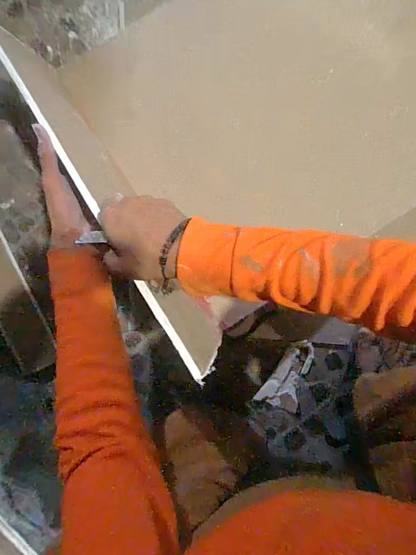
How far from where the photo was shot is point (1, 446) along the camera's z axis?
562 millimetres

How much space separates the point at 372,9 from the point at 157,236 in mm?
536

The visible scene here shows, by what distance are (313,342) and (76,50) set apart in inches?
28.16

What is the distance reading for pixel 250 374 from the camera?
0.653m

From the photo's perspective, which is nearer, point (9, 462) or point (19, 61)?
point (19, 61)

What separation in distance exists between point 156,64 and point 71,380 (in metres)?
0.469

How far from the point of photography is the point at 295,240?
0.873 ft

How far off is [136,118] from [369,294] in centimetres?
44.0

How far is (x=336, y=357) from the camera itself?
59.4 centimetres

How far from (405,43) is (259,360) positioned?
23.35 inches

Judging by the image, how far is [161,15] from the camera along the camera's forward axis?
1.545 ft

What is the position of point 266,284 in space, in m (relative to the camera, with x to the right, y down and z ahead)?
(0.051, 0.006, 0.272)

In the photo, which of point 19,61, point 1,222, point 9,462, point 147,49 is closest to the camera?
point 19,61

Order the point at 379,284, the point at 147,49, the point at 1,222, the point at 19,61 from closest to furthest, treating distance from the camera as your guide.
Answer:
the point at 379,284 < the point at 19,61 < the point at 147,49 < the point at 1,222

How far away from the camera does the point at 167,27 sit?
47.6 centimetres

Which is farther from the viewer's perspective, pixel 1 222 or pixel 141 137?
pixel 1 222

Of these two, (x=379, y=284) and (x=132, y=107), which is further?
(x=132, y=107)

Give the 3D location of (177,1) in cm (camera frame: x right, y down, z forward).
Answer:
(-4.4, -40.1, 47.1)

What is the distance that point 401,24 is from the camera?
0.508m

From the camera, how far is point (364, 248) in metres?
0.252

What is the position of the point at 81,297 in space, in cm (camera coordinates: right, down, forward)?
(-15.6, 2.6, 39.3)

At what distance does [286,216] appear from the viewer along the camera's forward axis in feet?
1.703

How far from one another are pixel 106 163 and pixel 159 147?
0.096m
